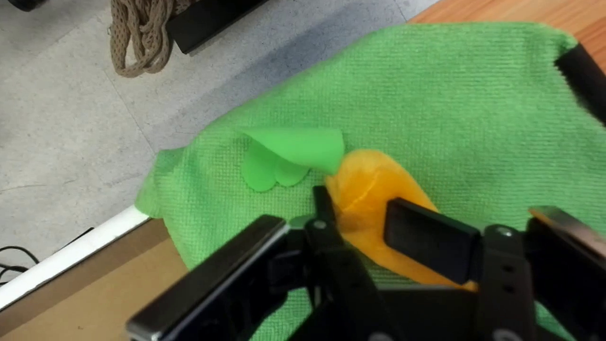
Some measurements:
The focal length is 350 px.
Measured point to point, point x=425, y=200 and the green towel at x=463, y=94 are 5.7 centimeters apart.
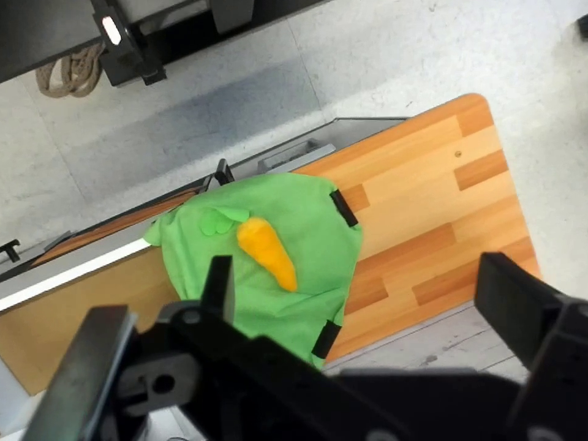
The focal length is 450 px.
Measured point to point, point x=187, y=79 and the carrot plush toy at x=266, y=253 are 68.0 centimeters apart.
